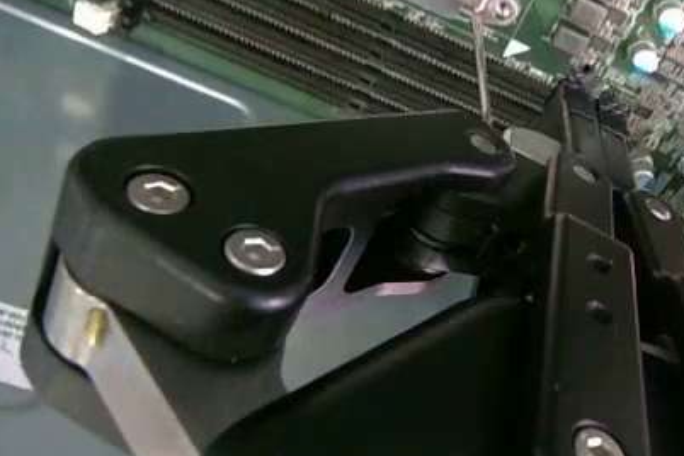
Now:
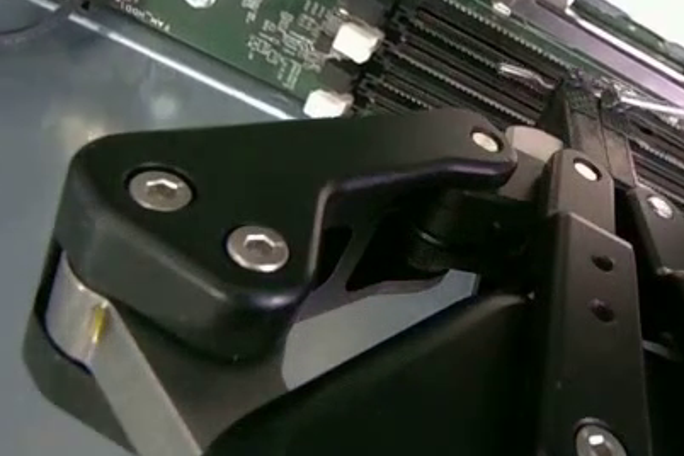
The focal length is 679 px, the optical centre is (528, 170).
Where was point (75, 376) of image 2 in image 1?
on the gripper
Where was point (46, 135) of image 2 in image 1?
out of view
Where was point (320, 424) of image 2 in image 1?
on the gripper
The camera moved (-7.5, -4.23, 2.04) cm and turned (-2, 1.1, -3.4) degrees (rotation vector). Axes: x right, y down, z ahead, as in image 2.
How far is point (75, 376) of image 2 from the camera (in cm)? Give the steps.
Same point in image 1: it moves with the camera, so can't triangulate
Depth ≈ 7.8 cm
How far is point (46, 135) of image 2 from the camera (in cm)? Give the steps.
Same point in image 1: out of view, so can't triangulate
Depth ≈ 14.5 cm
